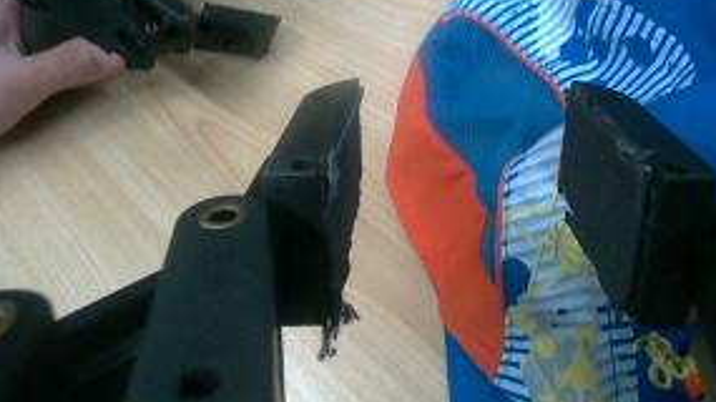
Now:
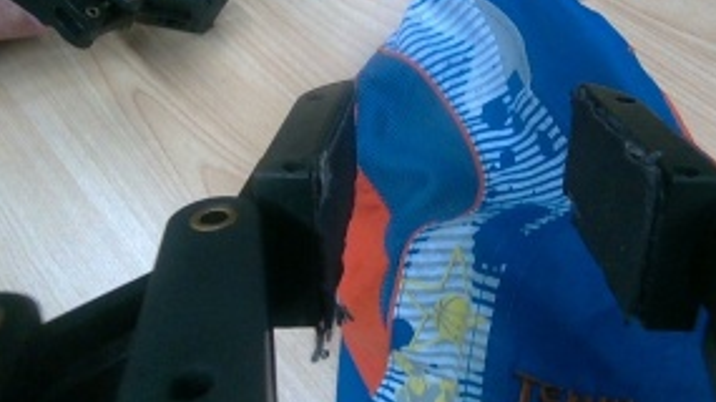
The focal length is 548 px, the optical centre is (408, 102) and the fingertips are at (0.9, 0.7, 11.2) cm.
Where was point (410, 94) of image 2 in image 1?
[479, 50]
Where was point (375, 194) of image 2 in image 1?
[457, 157]
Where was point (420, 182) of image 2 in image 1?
[505, 127]
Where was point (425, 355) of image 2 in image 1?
[549, 299]
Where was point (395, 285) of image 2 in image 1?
[497, 222]
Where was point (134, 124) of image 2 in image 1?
[201, 152]
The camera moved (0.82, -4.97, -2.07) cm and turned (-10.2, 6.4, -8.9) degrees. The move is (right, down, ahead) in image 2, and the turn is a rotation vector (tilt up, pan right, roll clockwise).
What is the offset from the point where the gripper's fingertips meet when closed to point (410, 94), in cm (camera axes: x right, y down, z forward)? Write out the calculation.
In image 1: (479, 50)
Lens distortion: small
Corrected for the turn = (479, 50) rotated by (10.2, -6.4, 8.9) degrees = (434, -43)
Parallax in y = -43 - 94 = -137 px
Pixels from centre = -43 - 102 = -145 px
Depth = (focal length * move down - pixels from centre * move ahead) / parallax = (548 * (-4.97) - (-145) * (-2.07)) / (-137) = (-2723.56 - 300.15) / (-137) = -3023.71 / (-137) = 22.1 cm
Right of the camera = (x - centre x) * depth / focal length = (410 - 408) * 22.1 / 548 = 0.1 cm
Down from the camera = (y - centre y) * depth / focal length = (94 - 102) * 22.1 / 548 = -0.3 cm
From the fingertips = (right, down, depth) - fingertips = (0.1, -0.3, 22.1) - (0.9, 0.7, 11.2) = (-0.8, -1.0, 10.9) cm
Between the fingers? no
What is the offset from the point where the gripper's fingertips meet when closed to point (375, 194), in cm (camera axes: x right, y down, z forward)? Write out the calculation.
In image 1: (457, 157)
Lens distortion: small
Corrected for the turn = (457, 157) rotated by (10.2, -6.4, 8.9) degrees = (394, 62)
Parallax in y = 62 - 194 = -132 px
Pixels from centre = 62 - 102 = -40 px
Depth = (focal length * move down - pixels from centre * move ahead) / parallax = (548 * (-4.97) - (-40) * (-2.07)) / (-132) = (-2723.56 - 82.8) / (-132) = -2806.36 / (-132) = 21.3 cm
Right of the camera = (x - centre x) * depth / focal length = (375 - 408) * 21.3 / 548 = -1.3 cm
Down from the camera = (y - centre y) * depth / focal length = (194 - 102) * 21.3 / 548 = 3.6 cm
From the fingertips = (right, down, depth) - fingertips = (-1.3, 3.6, 21.3) - (0.9, 0.7, 11.2) = (-2.2, 2.9, 10.1) cm
Between the fingers? no
